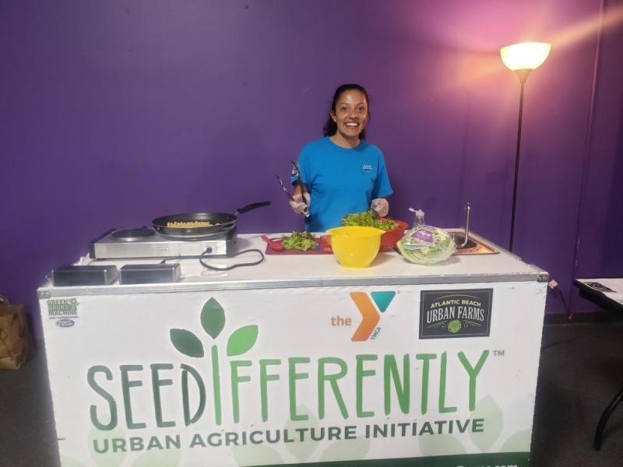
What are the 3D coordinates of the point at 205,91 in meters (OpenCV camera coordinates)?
(-0.65, -0.87, 2.86)

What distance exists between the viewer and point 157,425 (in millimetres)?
1437

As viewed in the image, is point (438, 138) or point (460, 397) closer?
point (460, 397)

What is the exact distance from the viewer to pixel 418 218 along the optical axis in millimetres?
1701

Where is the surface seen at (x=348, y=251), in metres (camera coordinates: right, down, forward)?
(0.12, 0.06, 1.47)

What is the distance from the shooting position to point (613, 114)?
3.12 m

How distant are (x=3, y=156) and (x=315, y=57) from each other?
77.5 inches

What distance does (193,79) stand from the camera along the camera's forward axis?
2.84 meters

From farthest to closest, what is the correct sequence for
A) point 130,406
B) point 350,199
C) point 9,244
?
point 9,244, point 350,199, point 130,406

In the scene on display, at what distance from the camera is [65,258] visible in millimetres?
2951

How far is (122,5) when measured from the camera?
8.89 ft

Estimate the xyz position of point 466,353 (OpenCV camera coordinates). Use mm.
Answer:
(490, 380, 1472)

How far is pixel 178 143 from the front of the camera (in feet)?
9.51

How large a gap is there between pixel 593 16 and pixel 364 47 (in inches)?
58.8

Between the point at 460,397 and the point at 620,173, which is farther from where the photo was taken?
the point at 620,173

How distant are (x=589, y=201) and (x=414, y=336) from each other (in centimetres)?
247

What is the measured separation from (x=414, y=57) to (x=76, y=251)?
247 centimetres

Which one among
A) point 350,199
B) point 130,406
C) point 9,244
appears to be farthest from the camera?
point 9,244

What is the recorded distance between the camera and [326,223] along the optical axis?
247cm

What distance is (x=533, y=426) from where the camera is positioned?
2.15 meters

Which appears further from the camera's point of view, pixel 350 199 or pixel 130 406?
pixel 350 199

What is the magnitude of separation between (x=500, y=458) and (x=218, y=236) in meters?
1.21

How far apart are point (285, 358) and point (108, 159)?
6.68 ft
